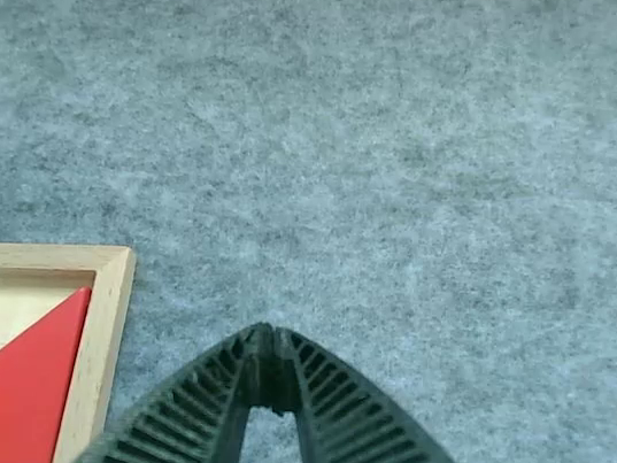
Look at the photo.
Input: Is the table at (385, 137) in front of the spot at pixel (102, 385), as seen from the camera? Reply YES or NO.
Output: NO
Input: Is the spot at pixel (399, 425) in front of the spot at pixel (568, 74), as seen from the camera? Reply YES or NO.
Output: YES
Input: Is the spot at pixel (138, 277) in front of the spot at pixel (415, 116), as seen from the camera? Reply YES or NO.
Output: YES
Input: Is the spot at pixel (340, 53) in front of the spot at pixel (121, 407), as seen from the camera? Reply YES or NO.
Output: NO
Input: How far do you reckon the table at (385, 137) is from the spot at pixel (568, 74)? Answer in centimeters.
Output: Around 8 cm, point to point.
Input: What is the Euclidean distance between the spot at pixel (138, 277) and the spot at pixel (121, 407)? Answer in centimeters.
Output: Roughly 4 cm in a straight line.
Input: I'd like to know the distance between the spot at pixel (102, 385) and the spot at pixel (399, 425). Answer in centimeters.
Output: My estimate is 10 cm.
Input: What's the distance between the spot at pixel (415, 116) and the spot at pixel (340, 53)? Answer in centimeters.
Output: Looks like 5 cm.
